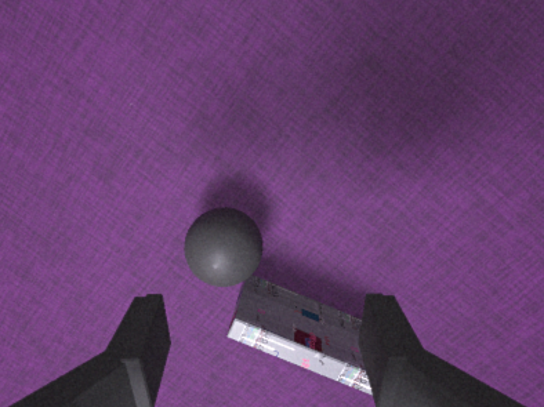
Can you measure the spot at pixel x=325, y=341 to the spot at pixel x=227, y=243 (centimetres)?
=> approx. 7.7 cm
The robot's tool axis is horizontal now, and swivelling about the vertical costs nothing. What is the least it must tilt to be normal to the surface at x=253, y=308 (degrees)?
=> approx. 0 deg
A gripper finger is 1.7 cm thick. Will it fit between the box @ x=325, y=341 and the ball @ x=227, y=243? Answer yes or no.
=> no
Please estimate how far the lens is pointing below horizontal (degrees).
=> approx. 69 deg
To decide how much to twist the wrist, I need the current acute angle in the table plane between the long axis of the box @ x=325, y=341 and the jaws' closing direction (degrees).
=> approx. 22 deg
